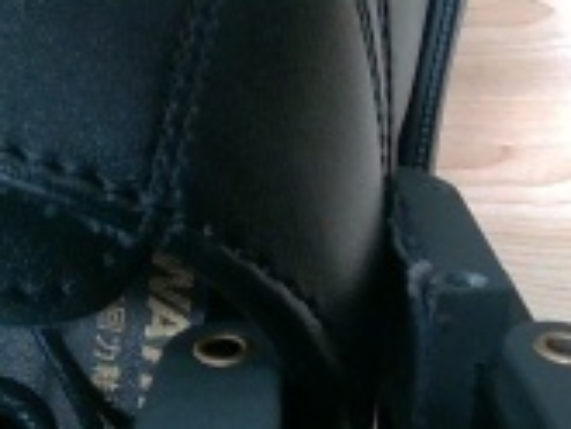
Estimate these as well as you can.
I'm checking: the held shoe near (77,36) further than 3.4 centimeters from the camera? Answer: yes
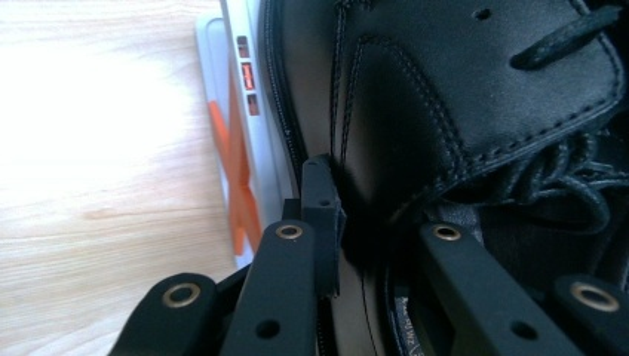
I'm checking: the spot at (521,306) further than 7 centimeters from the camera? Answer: no
